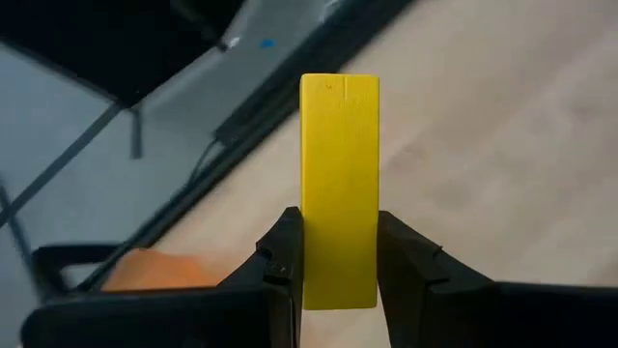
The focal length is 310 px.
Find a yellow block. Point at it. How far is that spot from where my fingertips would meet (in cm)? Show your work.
Where the fingertips would meet: pixel (340, 232), depth ≈ 11.0 cm
Yellow block: pixel (340, 122), depth ≈ 9.3 cm
Forward = object depth − fingertip depth = 9.3 − 11.0 = -1.7 cm
Right of the fingertips ≈ -0.2 cm
Down from the fingertips ≈ -3.5 cm
Total distance = √(forward² + right² + down²) = √((-1.7)² + (-0.2)² + (-3.5)²) = 3.9 cm
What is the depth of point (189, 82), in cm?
147.0
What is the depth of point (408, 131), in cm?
32.1
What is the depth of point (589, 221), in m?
0.266
